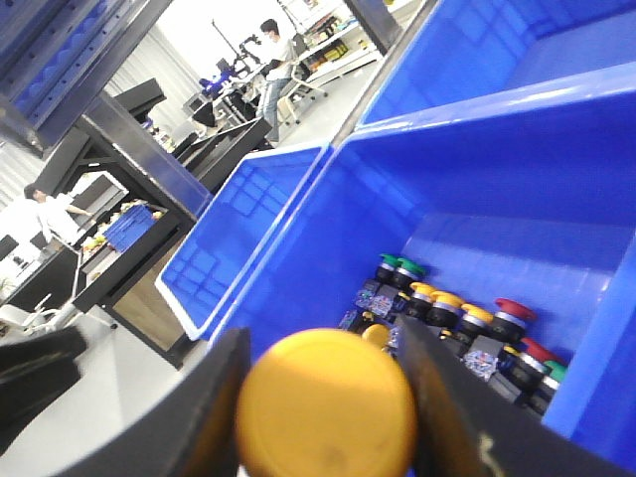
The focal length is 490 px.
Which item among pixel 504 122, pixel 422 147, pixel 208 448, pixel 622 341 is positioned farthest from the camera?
pixel 422 147

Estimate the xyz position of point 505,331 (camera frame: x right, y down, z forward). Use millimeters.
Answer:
(168, 92, 434)

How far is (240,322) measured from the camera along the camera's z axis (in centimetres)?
57.6

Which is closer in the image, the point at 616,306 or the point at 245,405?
the point at 245,405

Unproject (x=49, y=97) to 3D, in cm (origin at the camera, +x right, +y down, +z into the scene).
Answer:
(-43.6, -21.2, 81.1)

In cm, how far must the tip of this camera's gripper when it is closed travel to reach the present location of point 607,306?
17.9

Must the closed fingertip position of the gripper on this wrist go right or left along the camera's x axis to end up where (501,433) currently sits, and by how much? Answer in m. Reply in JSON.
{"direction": "right", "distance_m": 0.023}

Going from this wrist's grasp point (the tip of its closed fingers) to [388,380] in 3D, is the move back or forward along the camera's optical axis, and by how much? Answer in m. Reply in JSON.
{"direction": "back", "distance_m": 0.018}

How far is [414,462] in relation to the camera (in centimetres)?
10.2

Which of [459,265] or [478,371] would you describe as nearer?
[478,371]

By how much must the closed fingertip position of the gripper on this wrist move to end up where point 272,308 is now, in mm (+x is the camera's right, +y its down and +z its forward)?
(-54, 66, 475)

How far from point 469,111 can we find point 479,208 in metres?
0.17

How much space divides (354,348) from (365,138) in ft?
1.62

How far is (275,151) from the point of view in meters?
0.86

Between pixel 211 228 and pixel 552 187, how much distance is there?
710mm

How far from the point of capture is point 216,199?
101.1 centimetres

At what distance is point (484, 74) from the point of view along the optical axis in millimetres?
699

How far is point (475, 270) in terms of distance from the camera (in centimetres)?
54.2

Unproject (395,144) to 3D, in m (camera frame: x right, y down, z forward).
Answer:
(0.090, -0.092, 0.548)

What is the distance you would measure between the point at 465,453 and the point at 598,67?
658mm

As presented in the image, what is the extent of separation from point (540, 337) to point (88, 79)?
813mm

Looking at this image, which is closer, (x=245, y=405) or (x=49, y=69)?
(x=245, y=405)

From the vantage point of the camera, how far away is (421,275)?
1.943ft

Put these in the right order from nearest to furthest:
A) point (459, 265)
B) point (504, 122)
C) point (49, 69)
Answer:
point (504, 122)
point (459, 265)
point (49, 69)

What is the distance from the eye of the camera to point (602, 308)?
0.769ft

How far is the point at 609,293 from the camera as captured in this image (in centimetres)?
23.6

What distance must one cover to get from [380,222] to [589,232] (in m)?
0.25
